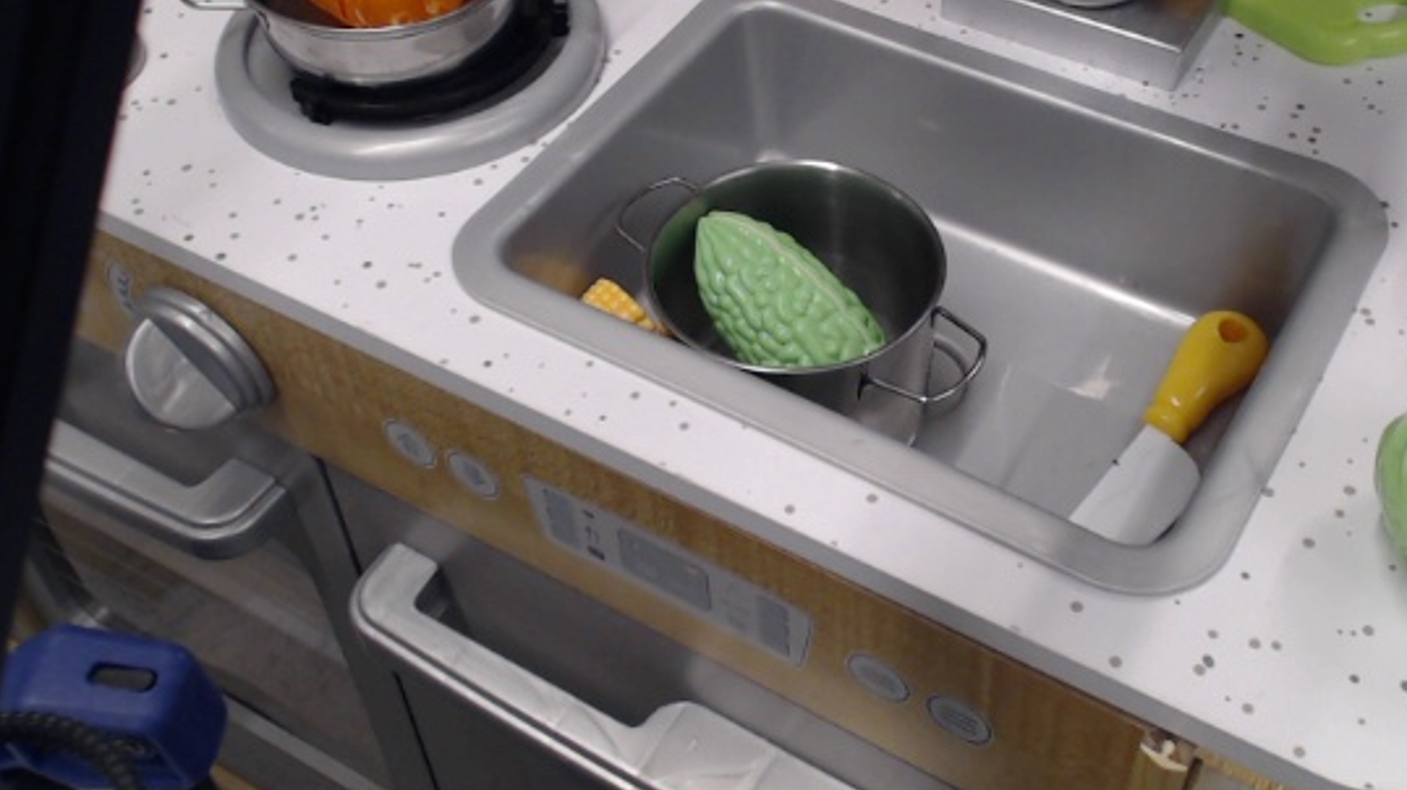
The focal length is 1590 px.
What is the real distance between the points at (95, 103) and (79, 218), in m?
0.013
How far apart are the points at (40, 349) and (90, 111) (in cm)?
2.8
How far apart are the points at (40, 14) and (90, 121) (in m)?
0.014
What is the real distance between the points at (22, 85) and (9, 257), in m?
0.019
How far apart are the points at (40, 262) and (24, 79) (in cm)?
2.1
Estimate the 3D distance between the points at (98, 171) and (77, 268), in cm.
1.1
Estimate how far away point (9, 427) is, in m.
0.174
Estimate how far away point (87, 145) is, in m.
0.165
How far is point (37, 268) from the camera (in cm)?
16.7
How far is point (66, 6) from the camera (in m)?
0.156
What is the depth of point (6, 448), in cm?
17.5
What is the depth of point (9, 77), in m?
0.155
